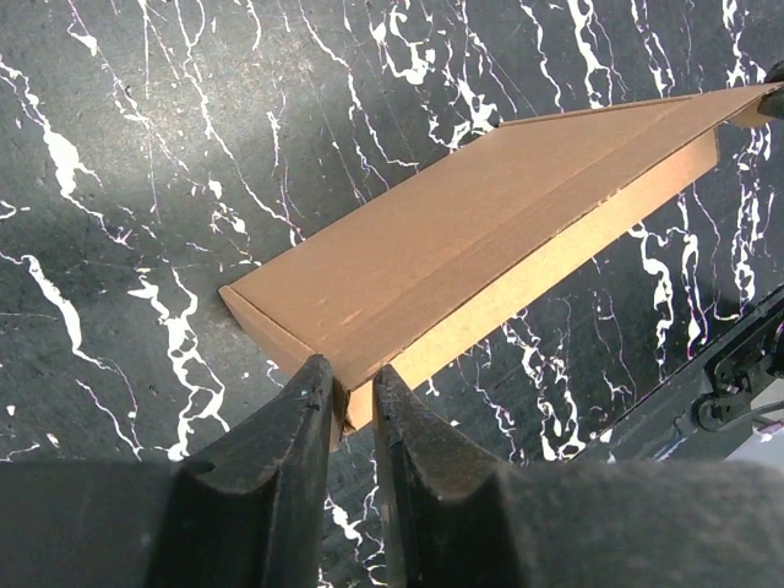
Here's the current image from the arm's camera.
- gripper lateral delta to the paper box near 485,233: right 51 mm
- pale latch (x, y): no pale latch in view
